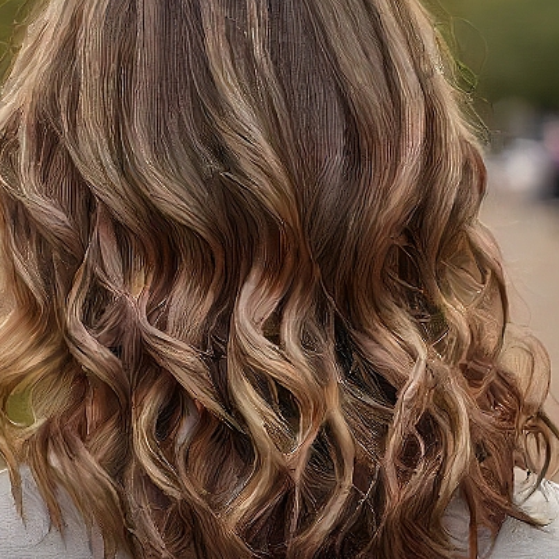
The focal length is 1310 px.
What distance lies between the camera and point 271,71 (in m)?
1.34

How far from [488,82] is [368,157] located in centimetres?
4338

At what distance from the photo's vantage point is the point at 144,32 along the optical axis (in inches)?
53.1

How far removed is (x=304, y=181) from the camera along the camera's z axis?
1.35 m

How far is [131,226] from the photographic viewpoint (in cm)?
133

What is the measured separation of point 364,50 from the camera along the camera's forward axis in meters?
1.37

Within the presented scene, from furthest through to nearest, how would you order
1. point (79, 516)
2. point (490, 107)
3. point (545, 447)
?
point (490, 107) → point (545, 447) → point (79, 516)

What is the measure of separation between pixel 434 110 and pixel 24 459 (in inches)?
22.8

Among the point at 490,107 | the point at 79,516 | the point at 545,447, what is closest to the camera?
the point at 79,516

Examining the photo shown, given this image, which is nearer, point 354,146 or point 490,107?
point 354,146

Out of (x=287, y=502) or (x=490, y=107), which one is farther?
(x=490, y=107)

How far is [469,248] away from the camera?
1578 millimetres

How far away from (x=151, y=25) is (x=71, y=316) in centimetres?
31

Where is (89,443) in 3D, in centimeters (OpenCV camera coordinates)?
(-19, 17, 132)

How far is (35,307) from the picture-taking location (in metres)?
1.41

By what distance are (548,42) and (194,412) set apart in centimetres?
2793

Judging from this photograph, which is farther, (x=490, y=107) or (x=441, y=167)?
(x=490, y=107)

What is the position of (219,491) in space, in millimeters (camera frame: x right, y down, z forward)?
(-60, 213, 1307)

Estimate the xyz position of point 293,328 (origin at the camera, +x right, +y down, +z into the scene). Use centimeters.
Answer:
(1, 5, 133)

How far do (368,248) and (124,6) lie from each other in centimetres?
36

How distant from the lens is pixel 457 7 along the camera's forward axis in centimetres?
4112

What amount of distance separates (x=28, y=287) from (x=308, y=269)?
304 mm

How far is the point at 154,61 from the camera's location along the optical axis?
1338mm
